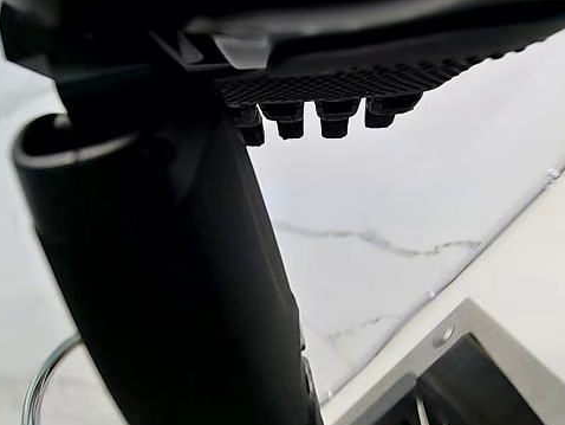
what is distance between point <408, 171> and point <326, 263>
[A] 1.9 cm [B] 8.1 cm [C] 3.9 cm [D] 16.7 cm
D
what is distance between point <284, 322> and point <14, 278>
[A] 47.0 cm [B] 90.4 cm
A
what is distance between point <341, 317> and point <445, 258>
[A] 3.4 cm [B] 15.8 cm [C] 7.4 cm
B
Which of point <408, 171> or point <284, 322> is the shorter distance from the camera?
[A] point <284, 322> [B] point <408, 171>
A
